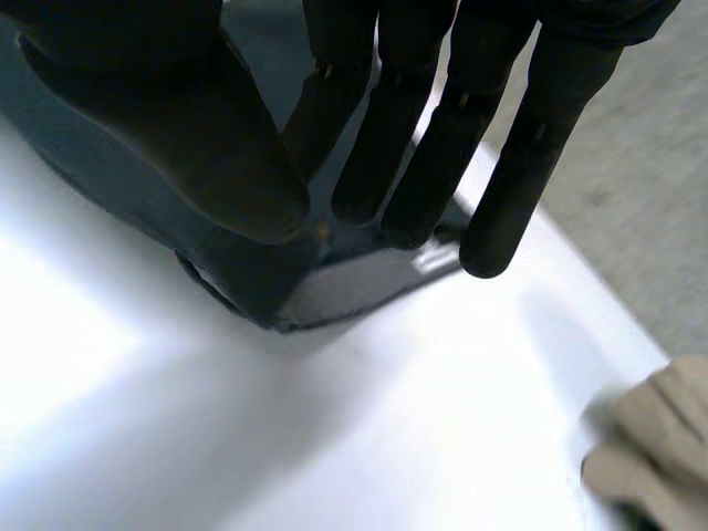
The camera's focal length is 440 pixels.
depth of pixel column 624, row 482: 32 centimetres
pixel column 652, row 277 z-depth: 60 centimetres
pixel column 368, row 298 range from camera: 34 centimetres
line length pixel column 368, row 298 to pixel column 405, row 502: 14 centimetres
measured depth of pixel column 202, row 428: 22 centimetres
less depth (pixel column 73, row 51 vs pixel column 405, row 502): pixel column 73, row 51
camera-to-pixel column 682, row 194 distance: 56 centimetres
